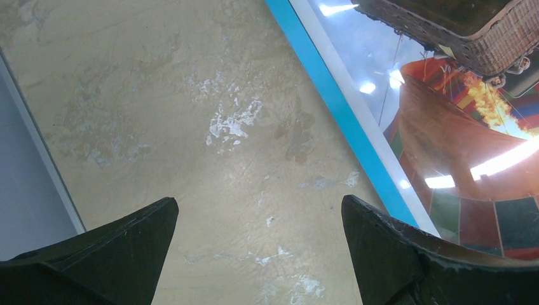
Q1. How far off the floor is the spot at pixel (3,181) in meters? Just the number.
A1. 0.029

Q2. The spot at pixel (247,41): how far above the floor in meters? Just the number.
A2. 0.000

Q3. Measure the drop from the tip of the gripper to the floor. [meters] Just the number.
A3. 0.164

